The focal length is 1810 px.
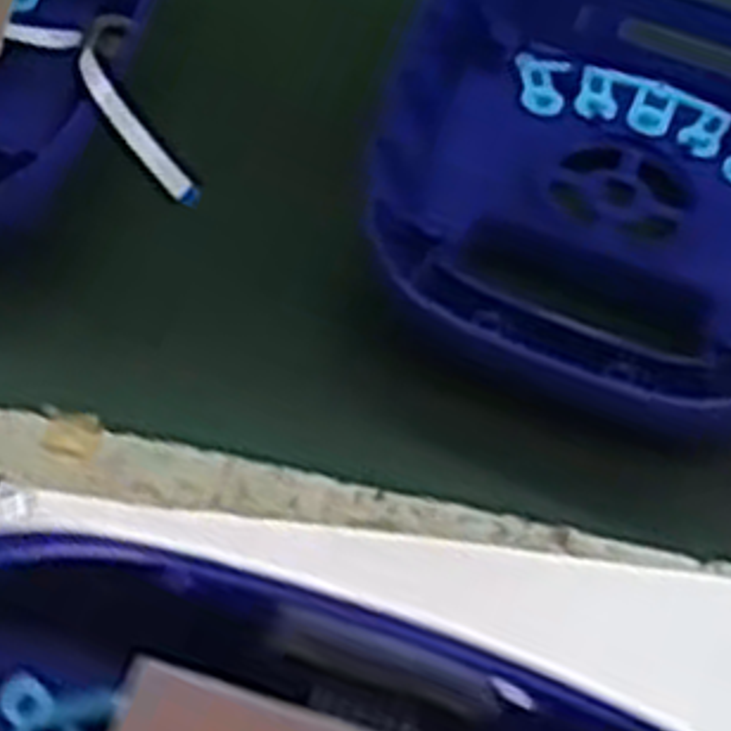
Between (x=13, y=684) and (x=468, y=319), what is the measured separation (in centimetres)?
29.4

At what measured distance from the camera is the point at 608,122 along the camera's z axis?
2.031 feet

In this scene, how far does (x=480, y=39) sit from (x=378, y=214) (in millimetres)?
104

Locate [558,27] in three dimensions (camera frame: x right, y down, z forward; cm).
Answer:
(6.7, -11.8, 63.7)

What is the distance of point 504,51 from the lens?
0.629m

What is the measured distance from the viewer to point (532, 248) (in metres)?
0.569

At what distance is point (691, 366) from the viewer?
53.1 cm

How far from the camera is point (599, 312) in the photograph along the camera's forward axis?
55.4 centimetres

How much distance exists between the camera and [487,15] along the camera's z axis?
0.623m

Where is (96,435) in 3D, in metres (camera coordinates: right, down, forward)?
(-0.075, 0.020, 0.503)

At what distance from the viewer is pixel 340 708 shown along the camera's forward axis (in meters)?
0.263

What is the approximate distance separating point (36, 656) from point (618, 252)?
0.348 m

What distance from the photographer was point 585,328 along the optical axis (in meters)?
0.541

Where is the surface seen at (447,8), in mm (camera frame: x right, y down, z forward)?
(27, -119, 602)

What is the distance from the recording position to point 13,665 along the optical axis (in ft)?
0.839
